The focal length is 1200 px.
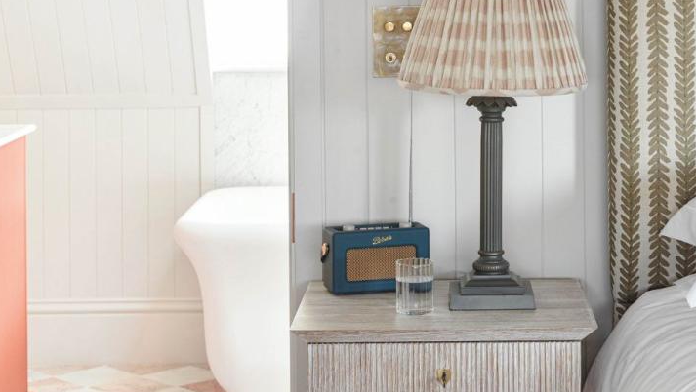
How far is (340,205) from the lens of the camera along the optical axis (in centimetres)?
257

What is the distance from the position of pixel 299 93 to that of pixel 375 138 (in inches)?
7.4

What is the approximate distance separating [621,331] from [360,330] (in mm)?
572

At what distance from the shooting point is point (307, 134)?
2555 millimetres

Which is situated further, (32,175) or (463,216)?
(32,175)

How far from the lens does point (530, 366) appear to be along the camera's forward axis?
2141 millimetres

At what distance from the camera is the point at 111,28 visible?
4039 millimetres

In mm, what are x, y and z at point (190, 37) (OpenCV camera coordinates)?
(-526, -532, 4049)

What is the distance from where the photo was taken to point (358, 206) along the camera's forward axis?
257 cm

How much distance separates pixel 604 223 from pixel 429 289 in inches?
19.4

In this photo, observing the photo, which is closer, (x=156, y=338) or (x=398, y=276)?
(x=398, y=276)

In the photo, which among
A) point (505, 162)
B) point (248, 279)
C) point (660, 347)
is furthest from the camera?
point (248, 279)

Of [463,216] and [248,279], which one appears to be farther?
[248,279]

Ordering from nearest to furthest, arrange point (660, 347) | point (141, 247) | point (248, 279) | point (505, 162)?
point (660, 347), point (505, 162), point (248, 279), point (141, 247)

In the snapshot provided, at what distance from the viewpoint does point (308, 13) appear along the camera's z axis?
2.52m

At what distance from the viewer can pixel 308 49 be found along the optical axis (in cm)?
253

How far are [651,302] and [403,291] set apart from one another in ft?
1.67

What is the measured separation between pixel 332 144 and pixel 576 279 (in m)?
0.59

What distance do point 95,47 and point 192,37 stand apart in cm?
34

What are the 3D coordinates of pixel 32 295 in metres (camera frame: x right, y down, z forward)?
(-1.11, 0.35, 4.31)

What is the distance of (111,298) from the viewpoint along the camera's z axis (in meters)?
4.29

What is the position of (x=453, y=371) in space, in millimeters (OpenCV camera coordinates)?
(188, 313, 2145)

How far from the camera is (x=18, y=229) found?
3.56 metres
